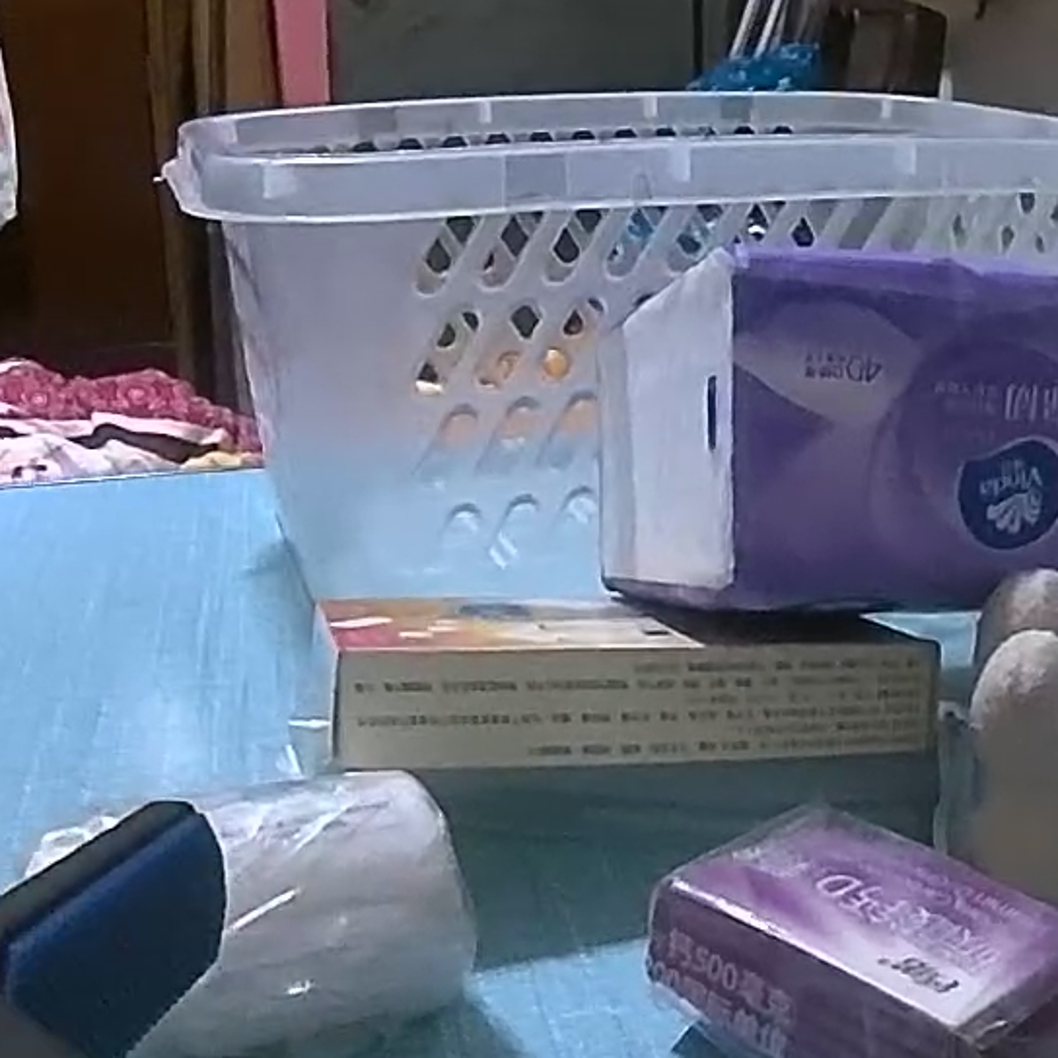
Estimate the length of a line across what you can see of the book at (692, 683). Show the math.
Real size ≈ 12.1 cm
Edge pixels: (334, 686), (936, 681)
Size in pixels = √((936 − 334)² + (686 − 681)²) = 602 px
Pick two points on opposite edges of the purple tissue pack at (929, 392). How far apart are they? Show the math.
Real size ≈ 6.8 cm
Edge pixels: (928, 255), (932, 609)
Size in pixels = √((932 − 928)² + (609 − 255)²) = 354 px
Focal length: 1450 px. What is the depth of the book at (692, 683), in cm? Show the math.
Distance = focal length × real size ÷ size in pixels = 1450 × 12.1 ÷ 602 = 29.1 cm
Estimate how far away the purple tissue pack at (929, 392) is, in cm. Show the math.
Distance = focal length × real size ÷ size in pixels = 1450 × 6.8 ÷ 354 = 27.9 cm
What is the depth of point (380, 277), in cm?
34.2
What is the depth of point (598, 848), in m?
0.290
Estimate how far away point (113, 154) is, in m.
2.361
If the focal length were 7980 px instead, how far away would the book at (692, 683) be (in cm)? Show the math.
Distance = focal length × real size ÷ size in pixels = 7980 × 12.1 ÷ 602 = 160.4 cm
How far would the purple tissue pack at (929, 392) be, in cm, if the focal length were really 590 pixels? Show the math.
Distance = focal length × real size ÷ size in pixels = 590 × 6.8 ÷ 354 = 11.3 cm
